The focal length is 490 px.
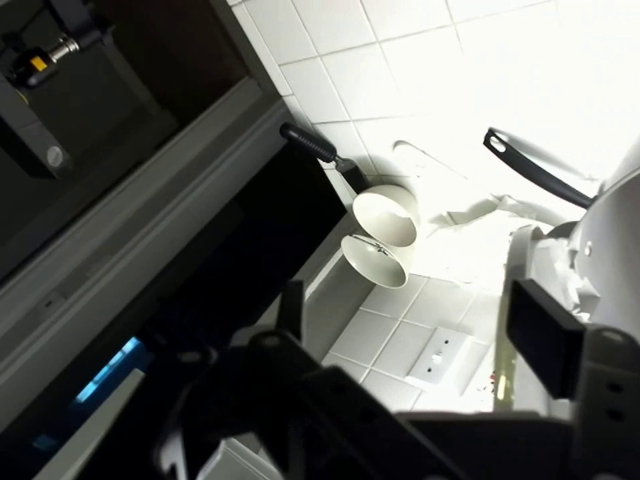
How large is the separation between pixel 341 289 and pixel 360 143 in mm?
375

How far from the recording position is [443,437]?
90 mm

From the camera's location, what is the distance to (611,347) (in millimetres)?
117

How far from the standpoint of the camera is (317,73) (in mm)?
747

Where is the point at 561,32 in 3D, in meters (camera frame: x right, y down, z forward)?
(0.242, -0.209, 0.493)

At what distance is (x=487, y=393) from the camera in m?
0.733

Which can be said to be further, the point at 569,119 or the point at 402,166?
the point at 402,166

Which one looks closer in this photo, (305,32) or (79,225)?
(305,32)

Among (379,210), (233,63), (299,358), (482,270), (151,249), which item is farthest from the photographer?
(233,63)

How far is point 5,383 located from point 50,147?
1378 millimetres

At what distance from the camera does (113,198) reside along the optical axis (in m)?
1.973

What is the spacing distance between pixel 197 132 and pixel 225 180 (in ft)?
1.255

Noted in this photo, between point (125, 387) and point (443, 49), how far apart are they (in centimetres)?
58.2

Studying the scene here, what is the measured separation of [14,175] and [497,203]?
8.559 feet

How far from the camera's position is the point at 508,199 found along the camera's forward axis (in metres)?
0.694

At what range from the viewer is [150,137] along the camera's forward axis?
3.108m

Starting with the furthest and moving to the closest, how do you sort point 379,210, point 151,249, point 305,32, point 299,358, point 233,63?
point 233,63 > point 151,249 > point 379,210 > point 305,32 > point 299,358

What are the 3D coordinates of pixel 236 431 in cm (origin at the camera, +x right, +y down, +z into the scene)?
(-2.0, 4.6, 11.7)

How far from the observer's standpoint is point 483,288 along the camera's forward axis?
0.883 meters

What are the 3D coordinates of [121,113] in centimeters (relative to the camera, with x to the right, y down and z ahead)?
(-122.3, -78.0, 301.8)

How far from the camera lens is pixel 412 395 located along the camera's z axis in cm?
78.9

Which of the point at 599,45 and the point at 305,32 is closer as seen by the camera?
the point at 599,45

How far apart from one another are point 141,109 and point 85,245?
1.495 metres
